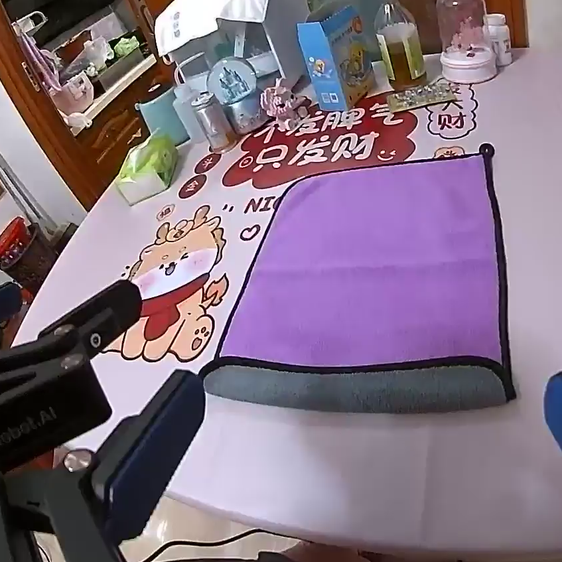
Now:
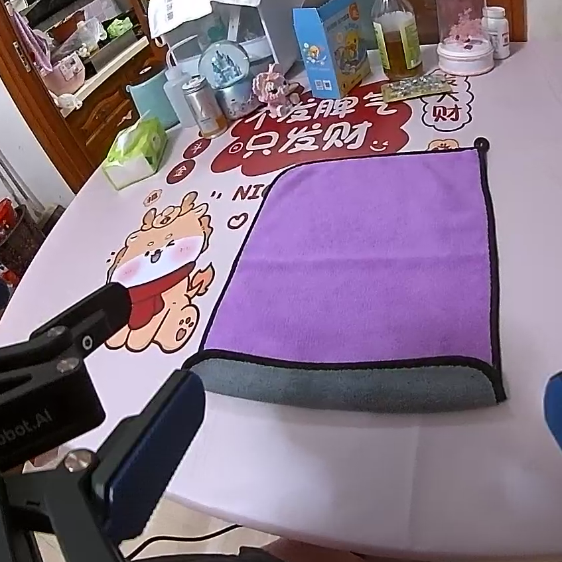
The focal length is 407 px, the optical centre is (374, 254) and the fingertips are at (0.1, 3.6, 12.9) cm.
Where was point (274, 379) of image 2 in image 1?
[288, 383]
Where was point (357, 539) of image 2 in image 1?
[369, 538]
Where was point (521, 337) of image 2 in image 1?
[530, 337]
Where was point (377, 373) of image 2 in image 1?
[389, 376]
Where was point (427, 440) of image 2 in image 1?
[438, 440]
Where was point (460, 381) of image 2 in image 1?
[470, 381]
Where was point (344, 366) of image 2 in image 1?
[356, 369]
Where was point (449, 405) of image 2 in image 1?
[459, 405]
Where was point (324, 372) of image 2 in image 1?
[336, 376]
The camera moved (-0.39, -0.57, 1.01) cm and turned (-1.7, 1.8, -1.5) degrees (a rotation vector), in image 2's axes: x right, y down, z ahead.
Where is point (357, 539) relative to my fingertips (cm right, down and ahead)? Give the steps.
Same point in image 1: (369, 538)
Lens distortion: too large to triangulate
Depth: about 25.7 cm
Right of the camera: about -1.3 cm
Down from the camera: about 21.9 cm
From the fingertips = (right, down, depth) - fingertips = (-1.3, 21.9, 25.7) - (0.1, 3.6, 12.9) = (-1.4, 18.3, 12.8) cm
If I closed now, would that point be between the fingertips? no
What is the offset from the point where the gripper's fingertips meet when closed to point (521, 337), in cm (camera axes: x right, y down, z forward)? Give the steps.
Same point in image 1: (530, 337)
Lens distortion: too large to triangulate
Depth: about 34.3 cm
Right of the camera: about 13.2 cm
Down from the camera: about 7.4 cm
From the fingertips = (right, down, depth) - fingertips = (13.2, 7.4, 34.3) - (0.1, 3.6, 12.9) = (13.1, 3.8, 21.4) cm
If I closed now, would that point be between the fingertips? no
